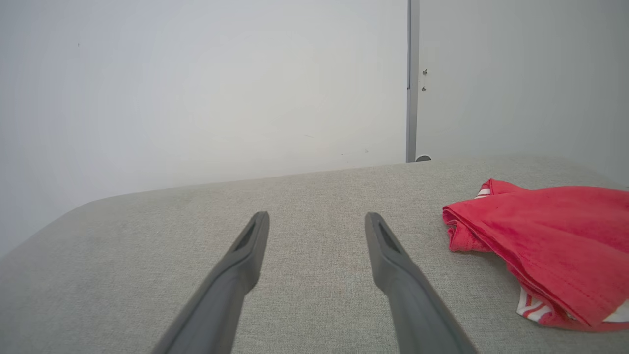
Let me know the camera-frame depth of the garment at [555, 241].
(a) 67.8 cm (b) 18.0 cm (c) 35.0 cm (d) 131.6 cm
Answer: b
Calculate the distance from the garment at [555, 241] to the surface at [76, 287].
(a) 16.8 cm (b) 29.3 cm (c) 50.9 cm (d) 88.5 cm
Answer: c
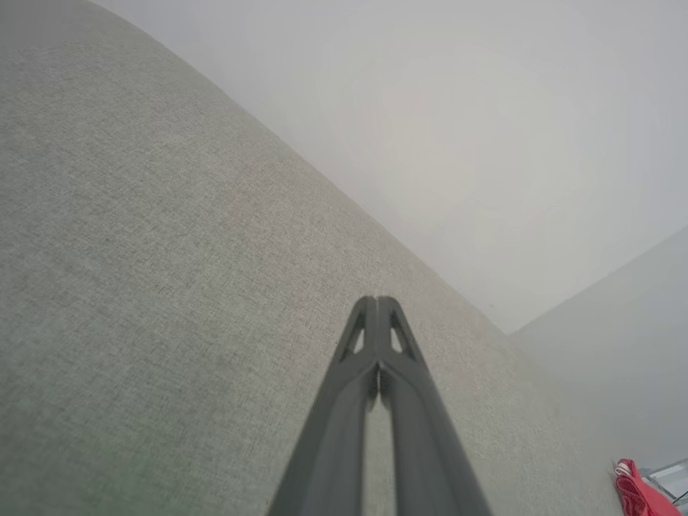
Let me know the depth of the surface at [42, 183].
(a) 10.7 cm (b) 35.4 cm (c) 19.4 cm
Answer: c
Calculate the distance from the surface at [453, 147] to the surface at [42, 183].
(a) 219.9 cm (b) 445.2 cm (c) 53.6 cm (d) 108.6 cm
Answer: c
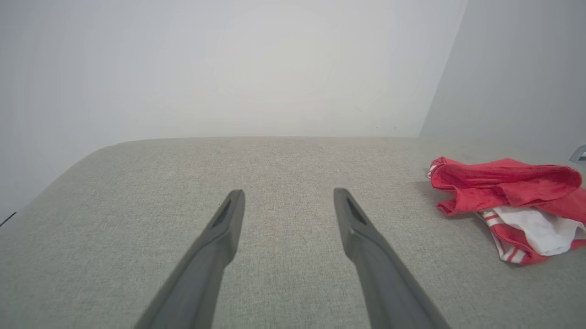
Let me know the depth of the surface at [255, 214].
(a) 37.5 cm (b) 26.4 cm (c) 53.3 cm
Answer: b
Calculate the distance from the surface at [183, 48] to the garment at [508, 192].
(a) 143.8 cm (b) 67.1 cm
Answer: b
